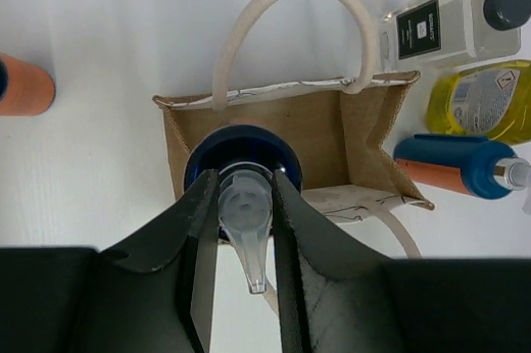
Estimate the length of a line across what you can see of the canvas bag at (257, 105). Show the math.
Real size ≈ 20.1 cm
Edges: (163, 115), (408, 89)
Size in the image = √((408 - 163)² + (115 - 89)²) = 246 px
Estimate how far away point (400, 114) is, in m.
0.499
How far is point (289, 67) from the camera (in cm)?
47.6
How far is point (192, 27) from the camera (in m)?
0.458
